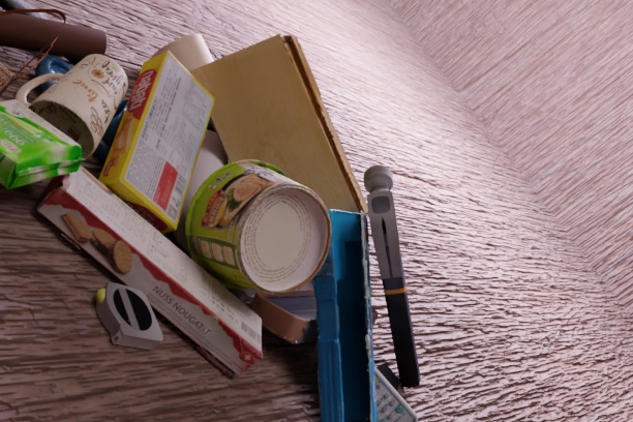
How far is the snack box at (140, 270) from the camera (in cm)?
96.8
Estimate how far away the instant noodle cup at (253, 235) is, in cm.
101.7
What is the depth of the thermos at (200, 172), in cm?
116.4
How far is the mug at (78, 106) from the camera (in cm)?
101.8
